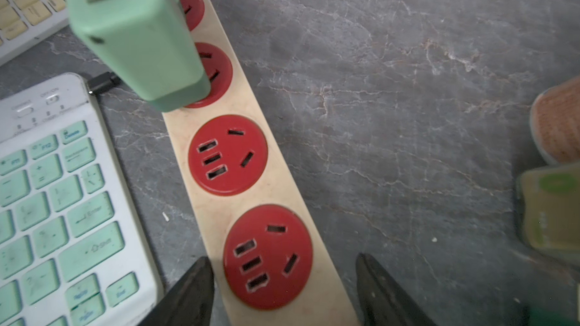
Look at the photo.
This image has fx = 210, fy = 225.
### Starting from the current fingertip position, how should the arm move in the gripper frame to reach the strip seen at (204, 208) in m?
Left 0.035 m, up 0.024 m, forward 0.007 m.

### relative position of the mint keyboard seen at (52, 201) wrt fingertips in gripper coords
I need it in m.
Left 0.128 m, up 0.010 m, forward 0.027 m.

